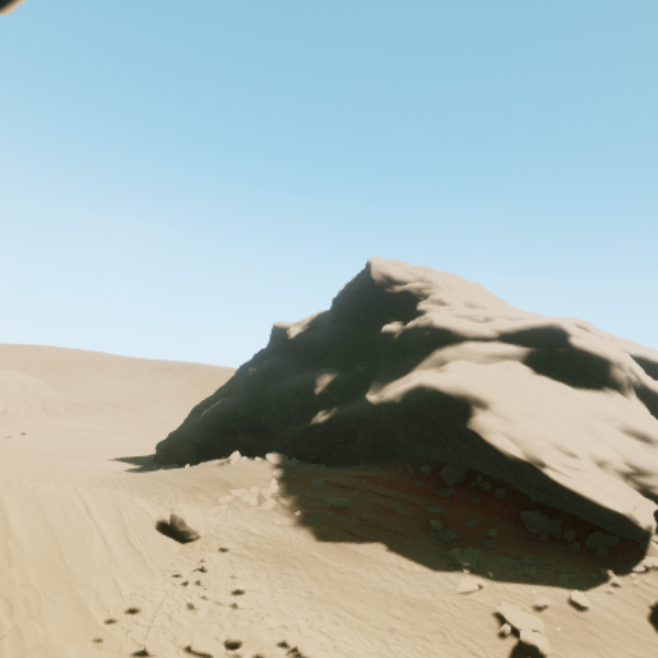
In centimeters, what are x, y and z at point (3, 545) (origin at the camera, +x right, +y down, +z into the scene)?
(-935, 625, 1423)

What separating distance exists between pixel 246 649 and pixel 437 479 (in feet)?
45.9

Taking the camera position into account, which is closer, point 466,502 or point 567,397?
point 466,502

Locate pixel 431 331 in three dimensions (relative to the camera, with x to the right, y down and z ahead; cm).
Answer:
(737, 17, 3427)

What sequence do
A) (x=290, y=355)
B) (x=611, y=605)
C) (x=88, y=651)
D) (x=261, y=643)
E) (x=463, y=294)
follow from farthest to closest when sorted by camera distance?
(x=290, y=355)
(x=463, y=294)
(x=611, y=605)
(x=261, y=643)
(x=88, y=651)

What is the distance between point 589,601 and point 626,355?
18.7 m

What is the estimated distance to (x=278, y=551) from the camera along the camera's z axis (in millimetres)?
19630

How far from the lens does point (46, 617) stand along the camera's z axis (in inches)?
468

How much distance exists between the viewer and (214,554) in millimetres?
19075

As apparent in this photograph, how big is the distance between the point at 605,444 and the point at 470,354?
10560 mm

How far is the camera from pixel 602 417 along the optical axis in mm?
24083

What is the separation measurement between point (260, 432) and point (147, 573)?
21.1 metres

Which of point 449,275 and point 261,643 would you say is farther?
point 449,275

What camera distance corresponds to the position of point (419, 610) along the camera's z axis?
49.5 feet

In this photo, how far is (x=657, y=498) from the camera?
64.9ft

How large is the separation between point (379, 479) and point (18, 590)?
56.5ft

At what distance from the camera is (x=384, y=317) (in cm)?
4098

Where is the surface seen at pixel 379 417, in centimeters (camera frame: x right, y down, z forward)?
(323, 550, 2987)

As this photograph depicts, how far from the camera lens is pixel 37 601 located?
465 inches

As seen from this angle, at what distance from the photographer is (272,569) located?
18.3 meters

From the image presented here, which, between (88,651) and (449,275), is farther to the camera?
(449,275)

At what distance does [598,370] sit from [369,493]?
51.9ft

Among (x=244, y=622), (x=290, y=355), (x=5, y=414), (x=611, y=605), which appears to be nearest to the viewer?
(x=244, y=622)
